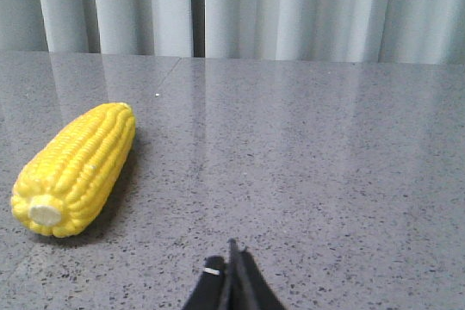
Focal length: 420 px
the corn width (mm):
51
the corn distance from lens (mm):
234
